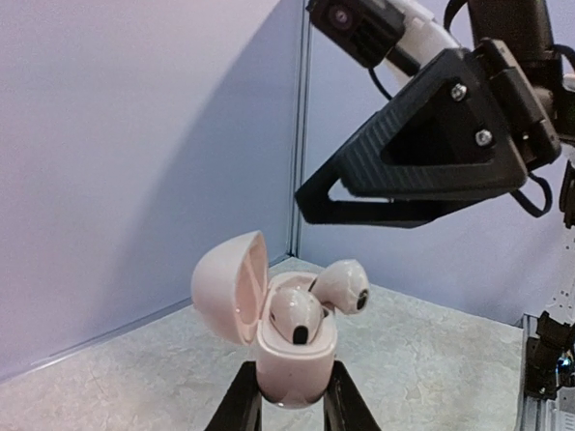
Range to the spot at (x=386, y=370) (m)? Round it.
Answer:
It's roughly 0.54 meters from the lens.
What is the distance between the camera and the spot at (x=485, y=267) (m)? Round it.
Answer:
Roughly 0.72 meters from the viewpoint.
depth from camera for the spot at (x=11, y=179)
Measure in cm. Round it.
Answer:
40 centimeters, roughly.
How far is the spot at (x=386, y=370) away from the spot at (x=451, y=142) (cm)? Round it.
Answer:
Around 54 centimeters.
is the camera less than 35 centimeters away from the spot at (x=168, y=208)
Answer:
Nope.
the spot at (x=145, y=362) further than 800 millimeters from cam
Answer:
Nope.
